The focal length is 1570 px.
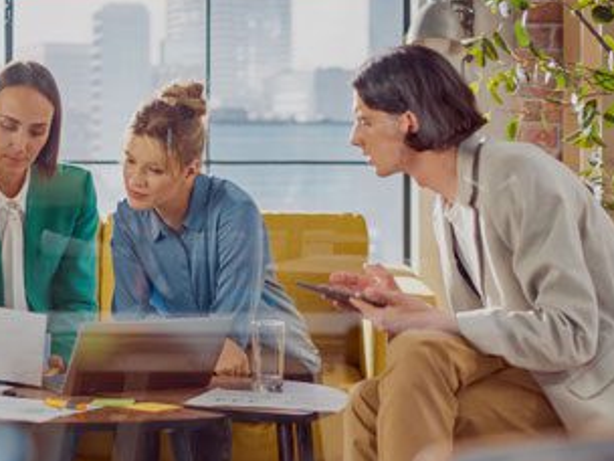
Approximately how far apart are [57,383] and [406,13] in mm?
950

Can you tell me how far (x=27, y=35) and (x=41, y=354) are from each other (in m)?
0.59

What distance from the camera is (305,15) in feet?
9.73

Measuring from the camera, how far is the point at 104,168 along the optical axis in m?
2.86

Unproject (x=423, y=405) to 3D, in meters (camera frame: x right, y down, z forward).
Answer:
(0.22, 0.34, 3.05)

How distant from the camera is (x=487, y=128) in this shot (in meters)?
3.08

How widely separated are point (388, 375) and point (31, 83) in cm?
88

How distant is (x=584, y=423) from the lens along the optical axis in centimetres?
315

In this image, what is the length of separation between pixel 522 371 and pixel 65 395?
2.96ft

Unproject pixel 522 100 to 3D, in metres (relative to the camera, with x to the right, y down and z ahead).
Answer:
(0.42, -0.25, 3.11)

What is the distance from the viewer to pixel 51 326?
2873mm

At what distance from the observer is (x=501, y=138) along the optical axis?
10.1 feet

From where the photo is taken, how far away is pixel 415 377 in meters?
3.04

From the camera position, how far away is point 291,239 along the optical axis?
2.97 m

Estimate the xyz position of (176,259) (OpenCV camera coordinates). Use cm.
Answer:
(-24, 5, 292)

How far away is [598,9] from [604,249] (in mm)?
499

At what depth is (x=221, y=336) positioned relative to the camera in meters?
2.94

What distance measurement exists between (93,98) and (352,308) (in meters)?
0.63
